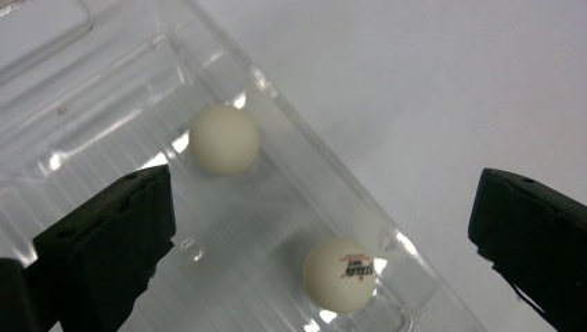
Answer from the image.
How wide do my fingers need to spread to hold the white table tennis ball at column 339, row 275 in centimetres? Just the number. 3.6
